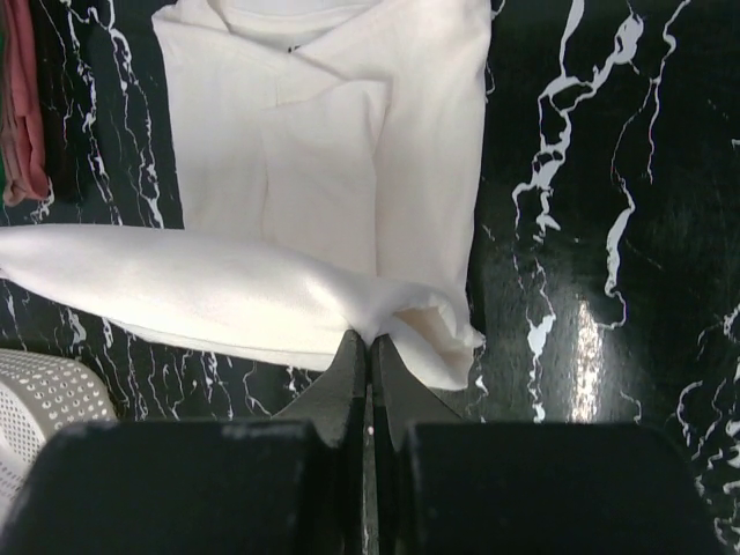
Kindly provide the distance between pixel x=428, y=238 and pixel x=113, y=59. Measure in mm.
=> Close to 300 millimeters.
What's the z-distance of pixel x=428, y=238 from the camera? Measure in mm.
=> The depth is 279 millimeters.
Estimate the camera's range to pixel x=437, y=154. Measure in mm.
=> Roughly 266 millimeters from the viewpoint.
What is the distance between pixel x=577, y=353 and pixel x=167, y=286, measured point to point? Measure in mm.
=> ~227 millimeters
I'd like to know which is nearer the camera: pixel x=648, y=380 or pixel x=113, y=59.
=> That's pixel x=648, y=380.
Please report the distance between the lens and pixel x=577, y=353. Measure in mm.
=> Looks like 270 millimeters.
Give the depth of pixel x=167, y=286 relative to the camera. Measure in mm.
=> I'd estimate 187 millimeters.
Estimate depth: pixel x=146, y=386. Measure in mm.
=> Somewhere near 471 millimeters.
